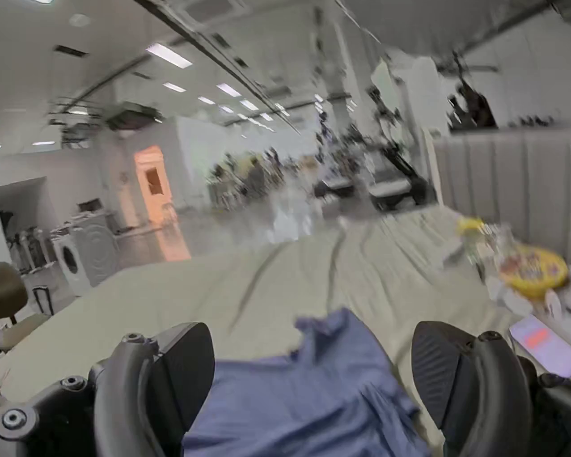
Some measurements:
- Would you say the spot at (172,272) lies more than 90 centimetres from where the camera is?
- Yes.
